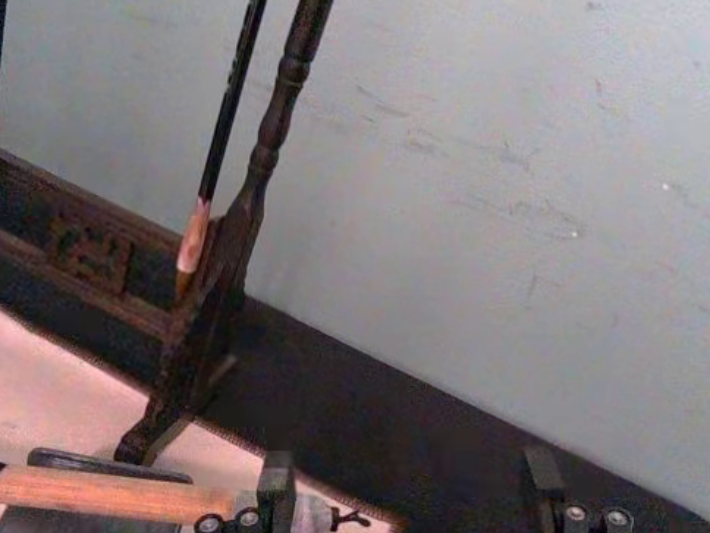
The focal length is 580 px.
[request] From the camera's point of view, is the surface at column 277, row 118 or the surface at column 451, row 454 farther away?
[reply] the surface at column 451, row 454
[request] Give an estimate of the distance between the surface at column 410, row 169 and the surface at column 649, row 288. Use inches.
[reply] about 7.2in
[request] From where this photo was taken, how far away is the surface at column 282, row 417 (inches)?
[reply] about 14.3in
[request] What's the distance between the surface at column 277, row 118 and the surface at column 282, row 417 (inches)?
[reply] about 7.6in
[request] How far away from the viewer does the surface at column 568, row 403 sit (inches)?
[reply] about 16.8in
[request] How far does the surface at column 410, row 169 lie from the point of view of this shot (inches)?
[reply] about 16.2in
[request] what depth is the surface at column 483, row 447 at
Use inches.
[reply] about 15.6in
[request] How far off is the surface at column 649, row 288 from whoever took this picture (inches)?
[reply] about 15.1in
